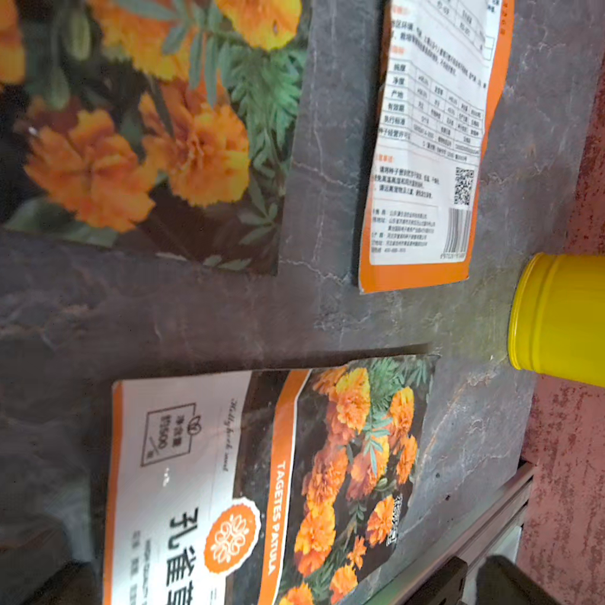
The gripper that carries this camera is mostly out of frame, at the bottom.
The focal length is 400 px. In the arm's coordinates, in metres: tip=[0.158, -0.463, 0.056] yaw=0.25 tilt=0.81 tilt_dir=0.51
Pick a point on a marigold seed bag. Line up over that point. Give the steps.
Marigold seed bag: pixel (263, 511)
Where the gripper would land: (188, 499)
Offset right in the picture ≈ 0.029 m
Offset up in the picture ≈ -0.019 m
Picture right, in the arm's axes = (cos(yaw), sin(yaw)) = (cos(0.25), sin(0.25)) = (0.969, 0.247)
Picture up, in the arm's axes = (-sin(yaw), cos(yaw)) = (-0.247, 0.969)
Move = offset right × picture right + offset up × picture up = 0.029 × (0.969, 0.247) + (-0.019) × (-0.247, 0.969) = (0.033, -0.011) m
Target = tip + move = (0.158, -0.463) + (0.033, -0.011) = (0.191, -0.474) m
Distance to move = √(0.033² + (-0.011)²) = 0.035 m
Already lined up (within 0.02 m)? 0.035 ≥ 0.02, so no
